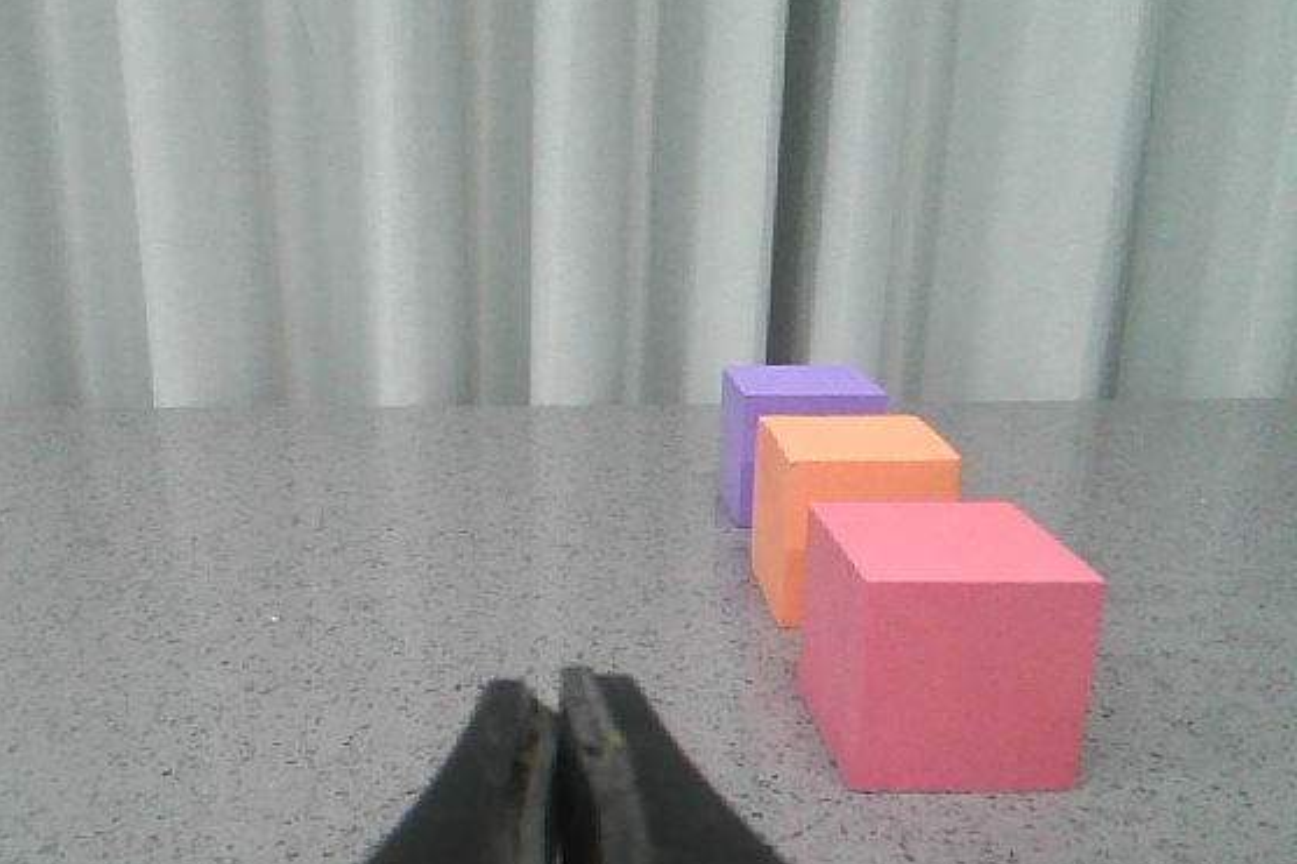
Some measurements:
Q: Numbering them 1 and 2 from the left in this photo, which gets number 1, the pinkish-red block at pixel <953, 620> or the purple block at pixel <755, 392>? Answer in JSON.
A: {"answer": "the purple block"}
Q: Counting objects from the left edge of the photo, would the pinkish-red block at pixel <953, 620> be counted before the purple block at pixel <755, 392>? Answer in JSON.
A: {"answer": "no"}
